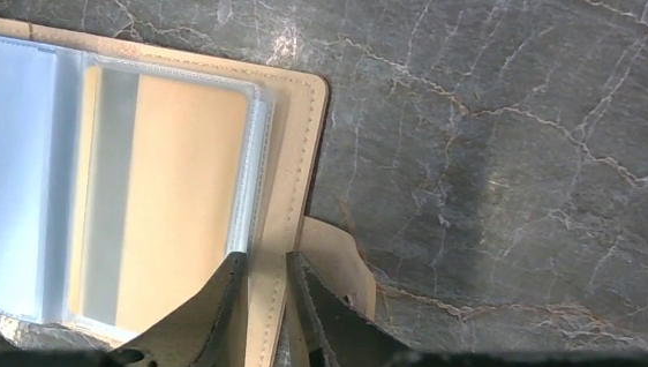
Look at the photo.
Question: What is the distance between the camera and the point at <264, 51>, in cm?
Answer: From the viewpoint of this photo, the point at <264, 51> is 14.6 centimeters away.

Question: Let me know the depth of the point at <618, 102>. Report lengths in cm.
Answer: The point at <618, 102> appears at a camera distance of 13.1 centimeters.

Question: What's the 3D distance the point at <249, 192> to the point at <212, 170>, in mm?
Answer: Measured point to point, the point at <249, 192> and the point at <212, 170> are 14 millimeters apart.

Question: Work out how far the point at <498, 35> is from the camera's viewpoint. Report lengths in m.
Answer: From the viewpoint of this photo, the point at <498, 35> is 0.134 meters away.

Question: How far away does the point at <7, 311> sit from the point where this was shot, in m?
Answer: The depth of the point at <7, 311> is 0.165 meters.

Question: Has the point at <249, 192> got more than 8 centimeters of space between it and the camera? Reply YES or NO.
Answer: YES

